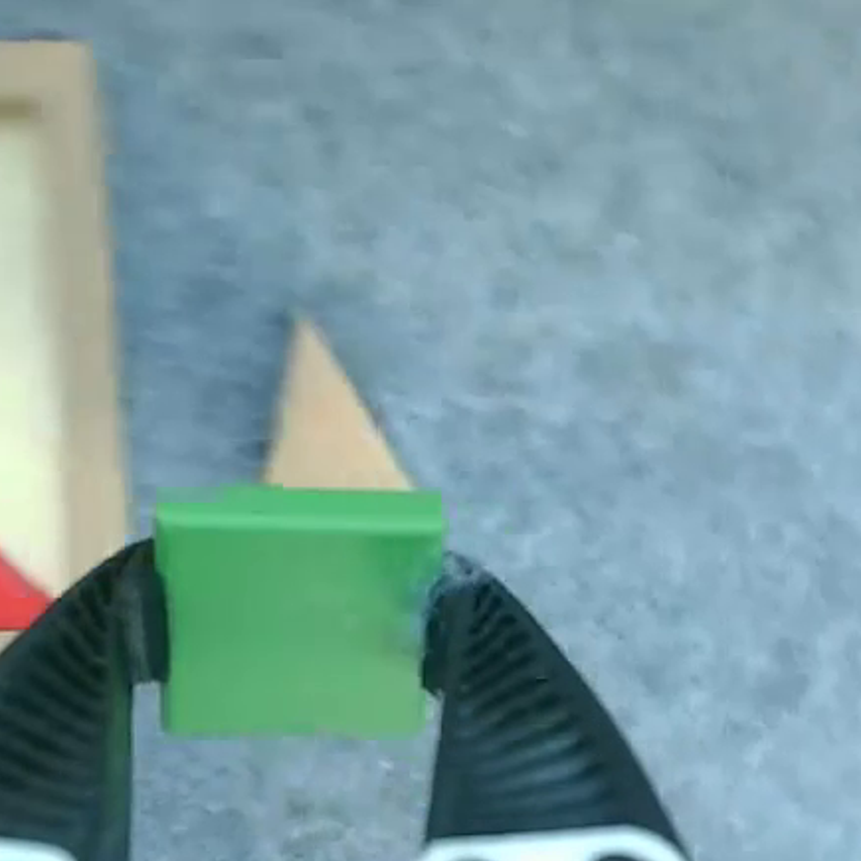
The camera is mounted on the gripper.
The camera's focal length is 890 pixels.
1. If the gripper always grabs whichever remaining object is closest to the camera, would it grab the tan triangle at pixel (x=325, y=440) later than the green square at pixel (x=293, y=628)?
Yes.
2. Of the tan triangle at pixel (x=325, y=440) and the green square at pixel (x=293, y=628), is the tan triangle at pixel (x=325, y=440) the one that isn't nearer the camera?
Yes.
